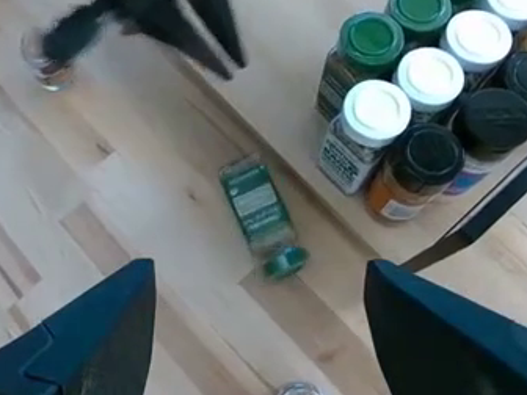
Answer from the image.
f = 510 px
If the robot grabbed at the view's centre and missed the green-lidded spice jar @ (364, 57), which way should the next attempt move, right or left? Format: JSON

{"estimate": "right"}

In standard image coordinates, is the x value of the white lid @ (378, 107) greater than half the image width? Format: JSON

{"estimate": "yes"}

Where should a text box go to avoid covering the white lid, right or left? Format: JSON

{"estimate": "left"}

